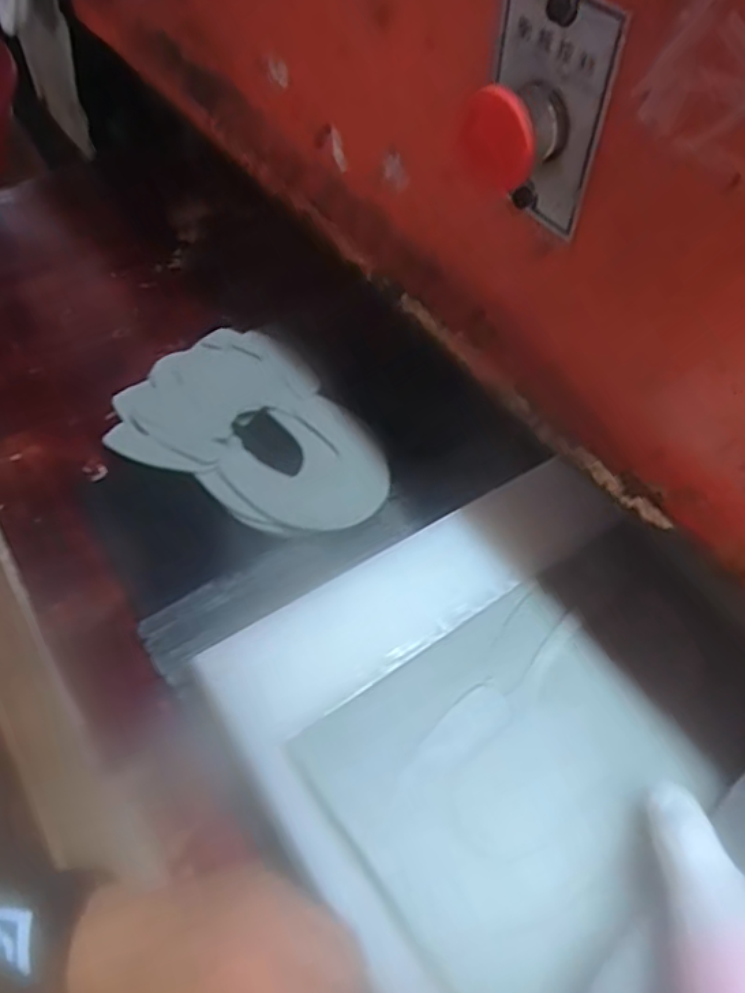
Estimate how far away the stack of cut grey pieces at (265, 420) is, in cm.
52.5
